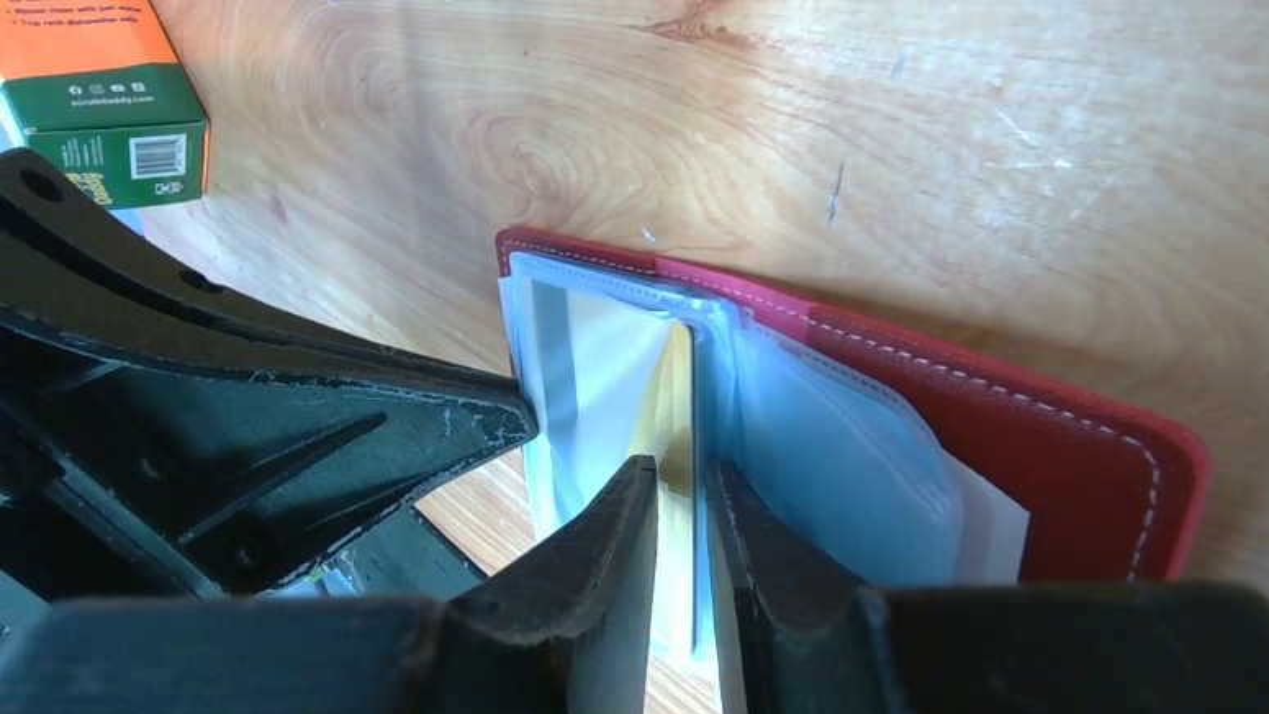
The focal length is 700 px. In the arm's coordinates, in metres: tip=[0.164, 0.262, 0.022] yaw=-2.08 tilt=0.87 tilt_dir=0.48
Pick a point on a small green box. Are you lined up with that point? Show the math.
Small green box: at (99, 99)
Going straight down, the gripper lands at: (669, 468)
Error right in the picture ≈ -0.324 m
Error up in the picture ≈ 0.067 m
Picture right, in the arm's axes = (cos(yaw), sin(yaw)) = (cos(-2.08), sin(-2.08)) = (-0.487, -0.873)
Picture up, in the arm's axes = (-sin(yaw), cos(yaw)) = (0.873, -0.487)
Move = error right × picture right + error up × picture up = -0.324 × (-0.487, -0.873) + 0.067 × (0.873, -0.487) = (0.216, 0.250) m
Target = tip + move = (0.164, 0.262) + (0.216, 0.250) = (0.380, 0.512) m
Length of the move = √(0.216² + 0.250²) = 0.330 m
Lined up (within 0.02 m)? 0.330 ≥ 0.02, so no
